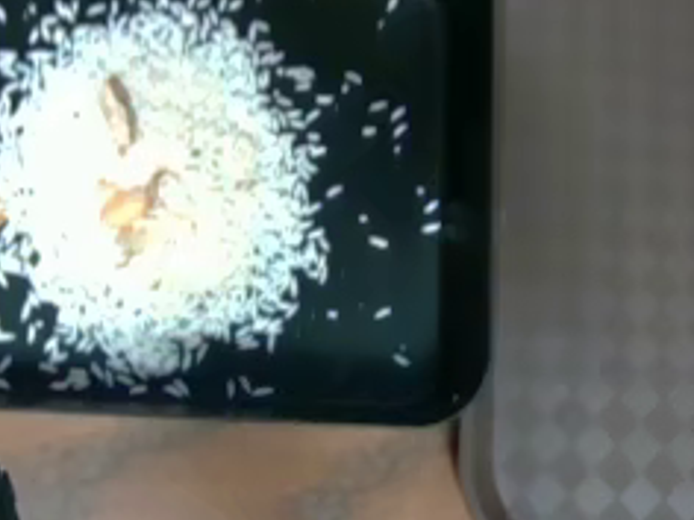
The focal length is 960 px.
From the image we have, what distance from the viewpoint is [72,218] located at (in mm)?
344

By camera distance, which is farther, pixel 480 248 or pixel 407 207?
pixel 407 207

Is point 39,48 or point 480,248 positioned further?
point 39,48

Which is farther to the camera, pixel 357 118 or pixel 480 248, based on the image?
pixel 357 118

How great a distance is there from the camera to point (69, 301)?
1.115 ft

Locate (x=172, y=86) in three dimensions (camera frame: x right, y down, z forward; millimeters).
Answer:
(-65, -65, 357)

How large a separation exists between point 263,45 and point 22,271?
12.1 centimetres

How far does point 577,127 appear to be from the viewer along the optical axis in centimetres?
37.6

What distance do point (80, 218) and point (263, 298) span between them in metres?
0.07

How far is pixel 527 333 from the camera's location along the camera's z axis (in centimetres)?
35.7

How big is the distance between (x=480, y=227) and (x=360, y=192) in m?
0.05

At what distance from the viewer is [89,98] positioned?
13.92 inches

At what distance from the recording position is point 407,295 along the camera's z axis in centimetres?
35.5

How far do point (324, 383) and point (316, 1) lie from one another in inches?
5.87

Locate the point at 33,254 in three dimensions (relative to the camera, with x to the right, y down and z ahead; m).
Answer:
(-0.108, -0.003, 0.342)

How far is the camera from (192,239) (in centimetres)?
34.6

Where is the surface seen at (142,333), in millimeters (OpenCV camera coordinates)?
(-70, 25, 341)

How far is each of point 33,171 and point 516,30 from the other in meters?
0.19

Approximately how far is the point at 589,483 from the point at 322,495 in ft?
0.32

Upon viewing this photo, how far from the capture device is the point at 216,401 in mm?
339

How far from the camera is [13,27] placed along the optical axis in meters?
0.36
